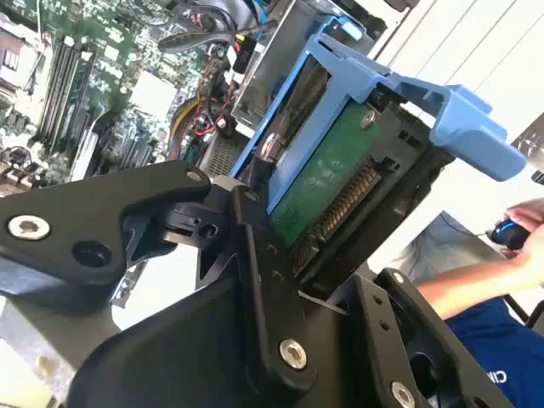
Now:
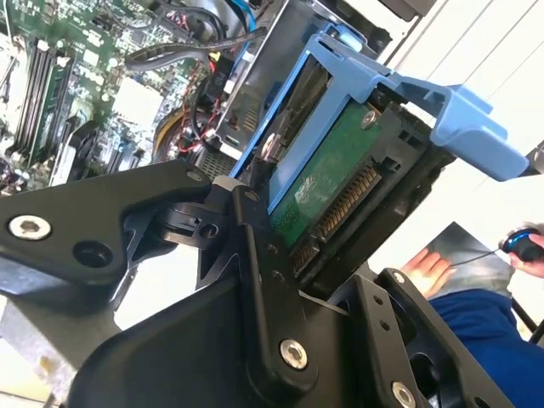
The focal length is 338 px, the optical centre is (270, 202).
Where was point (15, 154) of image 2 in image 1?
[37, 144]
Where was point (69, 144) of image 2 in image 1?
[92, 131]
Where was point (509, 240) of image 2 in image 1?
[497, 230]
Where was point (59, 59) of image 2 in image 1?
[83, 53]
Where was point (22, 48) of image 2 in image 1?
[49, 45]
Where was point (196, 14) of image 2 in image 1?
[210, 12]
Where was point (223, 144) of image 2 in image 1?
[239, 123]
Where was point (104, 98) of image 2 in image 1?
[123, 90]
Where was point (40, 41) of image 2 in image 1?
[67, 37]
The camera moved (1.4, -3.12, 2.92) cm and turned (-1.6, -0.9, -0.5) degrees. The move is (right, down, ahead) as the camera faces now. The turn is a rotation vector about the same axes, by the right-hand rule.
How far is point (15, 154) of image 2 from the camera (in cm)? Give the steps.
In image 1: (37, 144)
Lens distortion: small
Corrected for the turn = (37, 144) rotated by (1.6, 0.9, 0.5) degrees = (44, 133)
Parallax in x = 44 - 15 = 29 px
Pixels from centre = 44 - 270 = -226 px
Depth = (focal length × move right - pixels from centre × move ahead) / parallax = (338 × 1.4 - (-226) × 2.92) / 29 = (473.2 - (-659.92)) / 29 = 1133.12 / 29 = 39.1 cm
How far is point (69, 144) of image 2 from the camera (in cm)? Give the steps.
In image 1: (92, 131)
Lens distortion: small
Corrected for the turn = (92, 131) rotated by (1.6, 0.9, 0.5) degrees = (98, 120)
Parallax in x = 98 - 69 = 29 px
Pixels from centre = 98 - 270 = -172 px
Depth = (focal length × move right - pixels from centre × move ahead) / parallax = (338 × 1.4 - (-172) × 2.92) / 29 = (473.2 - (-502.24)) / 29 = 975.44 / 29 = 33.6 cm
